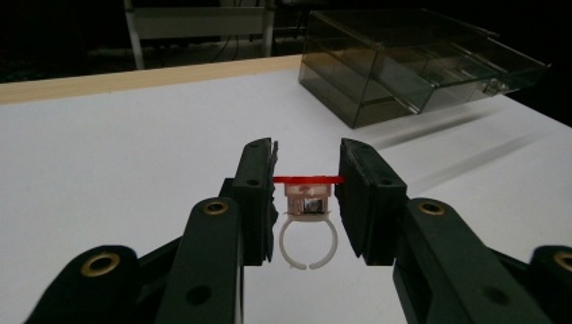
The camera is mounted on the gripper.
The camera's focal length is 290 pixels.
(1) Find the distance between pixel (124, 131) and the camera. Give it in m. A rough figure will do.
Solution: 0.31 metres.
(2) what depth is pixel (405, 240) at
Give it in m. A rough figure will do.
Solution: 0.07 metres.
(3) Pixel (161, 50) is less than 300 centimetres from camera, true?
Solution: Yes.
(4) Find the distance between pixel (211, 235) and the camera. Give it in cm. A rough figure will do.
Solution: 6 centimetres.
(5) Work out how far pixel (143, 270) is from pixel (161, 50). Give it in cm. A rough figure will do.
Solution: 231 centimetres.
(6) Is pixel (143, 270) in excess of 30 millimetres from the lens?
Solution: Yes.
